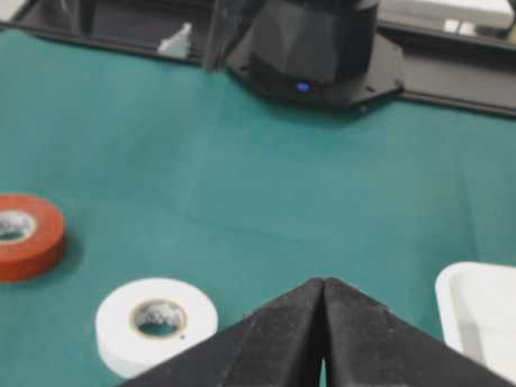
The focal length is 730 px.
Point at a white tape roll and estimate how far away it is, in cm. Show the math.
Position in the image: (151, 320)
Edges: (98, 346), (202, 293)
Apparent size = √((202 − 98)² + (346 − 293)²) = 117 px
Real size ≈ 7.3 cm
Distance = focal length × real size ÷ apparent size = 730 × 7.3 ÷ 117 = 45.5 cm
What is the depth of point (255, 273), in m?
0.528
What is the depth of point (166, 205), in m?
0.567
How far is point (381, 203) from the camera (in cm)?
62.2
